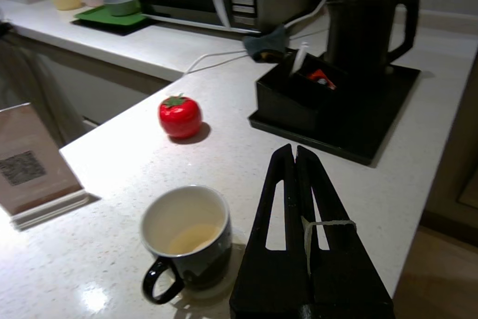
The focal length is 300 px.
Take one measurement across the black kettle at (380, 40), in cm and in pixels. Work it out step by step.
Physical size ≈ 18.0 cm
Opposite edges: (328, 38), (413, 42)
Apparent size = sqrt((413 - 328)^2 + (42 - 38)^2) = 85 px
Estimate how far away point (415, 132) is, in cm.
54.5
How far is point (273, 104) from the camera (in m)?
0.52
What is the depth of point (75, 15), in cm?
106.5
